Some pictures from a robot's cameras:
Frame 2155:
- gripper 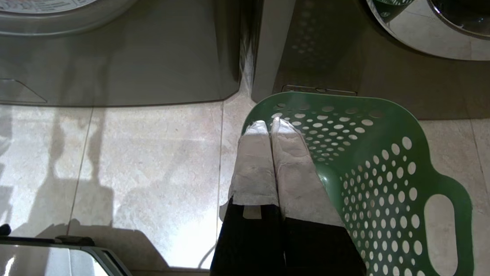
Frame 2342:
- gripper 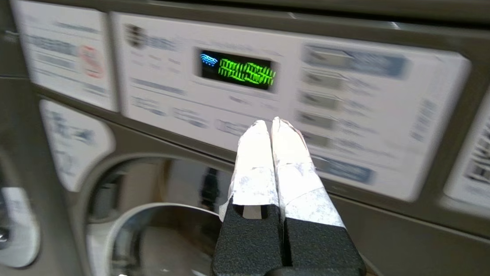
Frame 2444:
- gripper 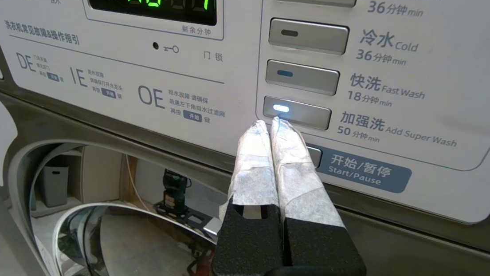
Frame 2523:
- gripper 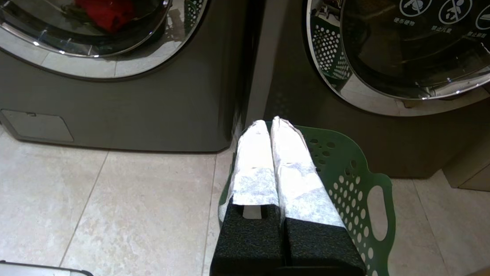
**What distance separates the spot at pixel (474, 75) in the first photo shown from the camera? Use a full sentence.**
The depth of the spot at pixel (474, 75) in the first photo shown is 56 cm.

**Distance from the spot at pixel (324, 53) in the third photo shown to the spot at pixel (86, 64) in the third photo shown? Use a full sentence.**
The real-world distance between the spot at pixel (86, 64) in the third photo shown and the spot at pixel (324, 53) in the third photo shown is approximately 14 cm.

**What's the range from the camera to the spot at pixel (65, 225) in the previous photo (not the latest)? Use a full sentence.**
The distance from the camera to the spot at pixel (65, 225) in the previous photo (not the latest) is 40 cm.

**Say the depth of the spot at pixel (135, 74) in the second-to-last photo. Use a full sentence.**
The spot at pixel (135, 74) in the second-to-last photo lies at roughly 17 cm from the camera.

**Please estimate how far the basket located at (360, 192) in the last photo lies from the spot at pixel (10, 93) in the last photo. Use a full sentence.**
In the real scene, the basket located at (360, 192) in the last photo and the spot at pixel (10, 93) in the last photo are separated by 87 cm, point to point.

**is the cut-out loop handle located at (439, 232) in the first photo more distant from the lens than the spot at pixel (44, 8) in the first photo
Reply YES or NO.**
YES.

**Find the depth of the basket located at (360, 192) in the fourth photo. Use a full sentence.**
By my estimate, the basket located at (360, 192) in the fourth photo is 59 cm from the camera.

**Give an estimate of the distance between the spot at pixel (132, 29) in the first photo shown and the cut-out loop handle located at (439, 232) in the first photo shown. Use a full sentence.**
The straight-line distance between the spot at pixel (132, 29) in the first photo shown and the cut-out loop handle located at (439, 232) in the first photo shown is 80 cm.

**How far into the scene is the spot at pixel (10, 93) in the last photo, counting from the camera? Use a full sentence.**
The camera's distance to the spot at pixel (10, 93) in the last photo comes out to 72 cm.

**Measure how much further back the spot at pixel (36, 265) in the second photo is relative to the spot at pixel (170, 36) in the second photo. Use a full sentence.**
Compared with the spot at pixel (170, 36) in the second photo, the spot at pixel (36, 265) in the second photo is farther from the lens by 40 cm.

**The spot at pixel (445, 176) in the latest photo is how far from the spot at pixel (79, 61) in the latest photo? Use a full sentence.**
A straight line from the spot at pixel (79, 61) in the latest photo to the spot at pixel (445, 176) in the latest photo would be 118 cm long.

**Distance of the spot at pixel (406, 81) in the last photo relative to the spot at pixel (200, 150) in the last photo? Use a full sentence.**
The spot at pixel (200, 150) in the last photo and the spot at pixel (406, 81) in the last photo sit about 60 cm from each other.

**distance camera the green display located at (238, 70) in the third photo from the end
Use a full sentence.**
From where the picture was taken, the green display located at (238, 70) in the third photo from the end is about 25 cm away.

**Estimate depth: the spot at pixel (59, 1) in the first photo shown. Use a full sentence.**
The photo places the spot at pixel (59, 1) in the first photo shown at a depth of 45 cm.

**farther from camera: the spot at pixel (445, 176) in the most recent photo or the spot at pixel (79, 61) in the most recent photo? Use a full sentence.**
Between the spot at pixel (445, 176) in the most recent photo and the spot at pixel (79, 61) in the most recent photo, the more distant from the lens is the spot at pixel (445, 176) in the most recent photo.

